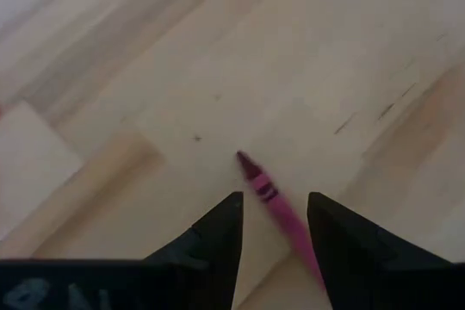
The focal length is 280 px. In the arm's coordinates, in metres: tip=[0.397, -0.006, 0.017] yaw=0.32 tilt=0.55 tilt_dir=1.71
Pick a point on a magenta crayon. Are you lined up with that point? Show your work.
Magenta crayon: at (286, 218)
Going straight down, the gripper lands at: (270, 207)
Offset right in the image ≈ 0.008 m
Offset up in the image ≈ -0.005 m
Image right, in the arm's axes = (cos(yaw), sin(yaw)) = (cos(0.32), sin(0.32)) = (0.949, 0.315)
Image up, in the arm's axes = (-sin(yaw), cos(yaw)) = (-0.315, 0.949)
Move = offset right * image right + offset up * image up = 0.008 * (0.949, 0.315) + (-0.005) * (-0.315, 0.949) = (0.009, -0.002) m
Goal = tip + move = (0.397, -0.006) + (0.009, -0.002) = (0.406, -0.008) m
Distance to move = sqrt(0.009^2 + (-0.002)^2) = 0.009 m
Lined up (within 0.02 m)? 0.009 < 0.02, so yes
